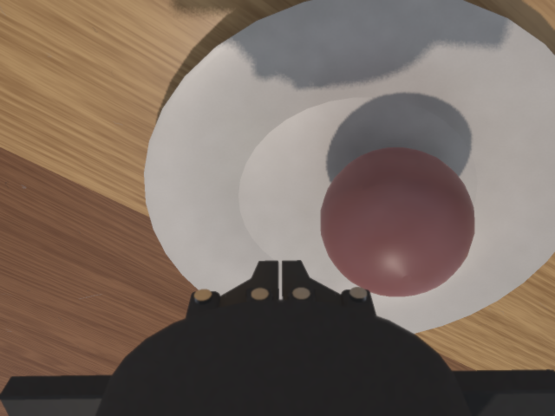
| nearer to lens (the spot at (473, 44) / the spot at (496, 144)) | spot at (473, 44) |
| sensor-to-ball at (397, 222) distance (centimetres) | 16.4 |
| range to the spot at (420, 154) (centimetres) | 18.1 |
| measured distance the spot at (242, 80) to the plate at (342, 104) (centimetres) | 4.7 |
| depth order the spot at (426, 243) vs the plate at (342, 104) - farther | plate at (342, 104) |
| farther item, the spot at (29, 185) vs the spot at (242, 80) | spot at (29, 185) |
